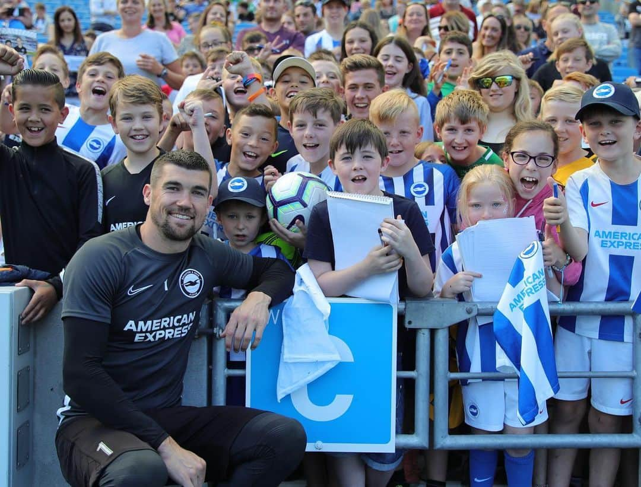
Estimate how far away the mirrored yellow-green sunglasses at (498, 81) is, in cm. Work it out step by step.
Edge pixels: (476, 83), (516, 78)
Physical size ~ 29.5 cm
Apparent size = sqrt((516 - 476)**2 + (83 - 78)**2) = 40 px
Focal length ~ 750 px
Depth = focal length * physical size / apparent size = 750 * 29.5 / 40 = 553.1 cm
